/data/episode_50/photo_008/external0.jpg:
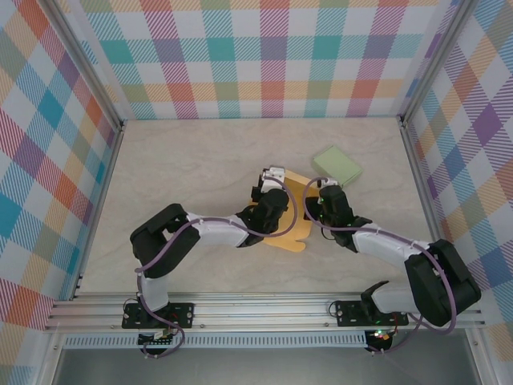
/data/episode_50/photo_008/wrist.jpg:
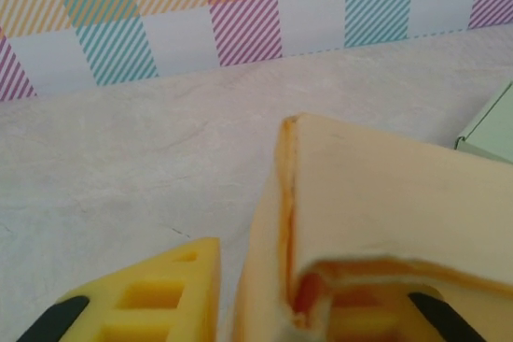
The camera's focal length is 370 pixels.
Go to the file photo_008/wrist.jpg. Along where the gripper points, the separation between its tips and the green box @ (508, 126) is 0.17 m.
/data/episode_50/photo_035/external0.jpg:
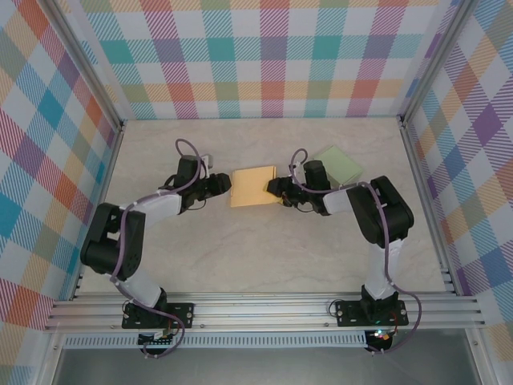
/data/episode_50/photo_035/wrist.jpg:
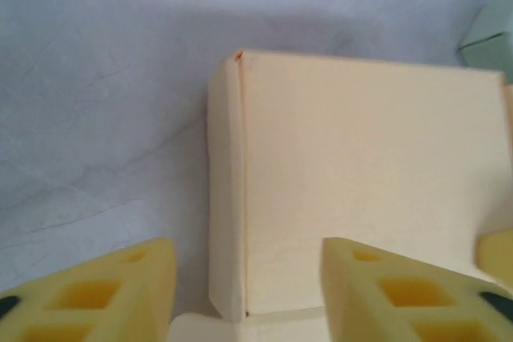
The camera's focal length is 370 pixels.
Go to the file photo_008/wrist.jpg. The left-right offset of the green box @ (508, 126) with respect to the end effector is 0.20 m right.
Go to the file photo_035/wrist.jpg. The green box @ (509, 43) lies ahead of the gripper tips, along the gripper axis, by 0.24 m.
